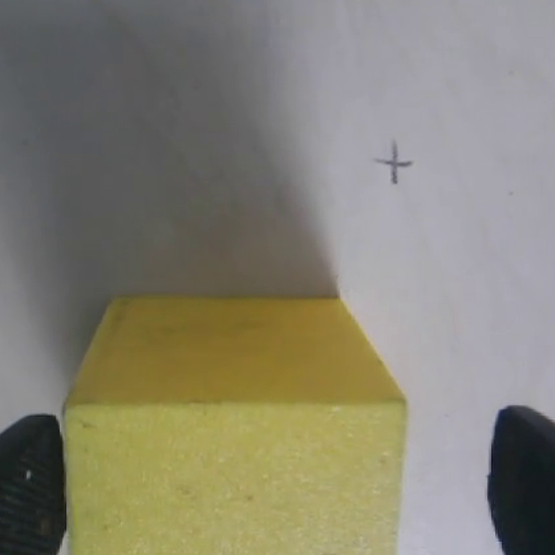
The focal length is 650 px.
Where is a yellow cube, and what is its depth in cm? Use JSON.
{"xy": [235, 495], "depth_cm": 11.7}
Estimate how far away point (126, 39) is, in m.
0.152
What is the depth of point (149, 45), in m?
0.153
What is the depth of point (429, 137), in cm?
16.5
